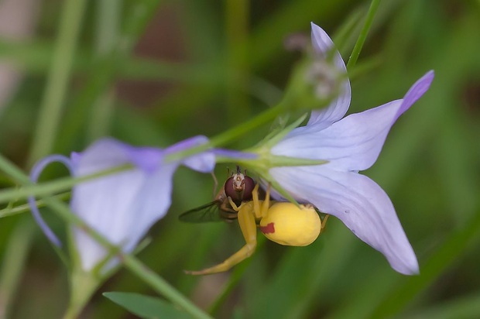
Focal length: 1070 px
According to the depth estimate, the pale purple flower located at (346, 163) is 0.131 m from the camera.
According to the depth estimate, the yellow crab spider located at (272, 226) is 0.136 m from the camera.
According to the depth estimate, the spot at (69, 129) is 0.201 m from the camera.
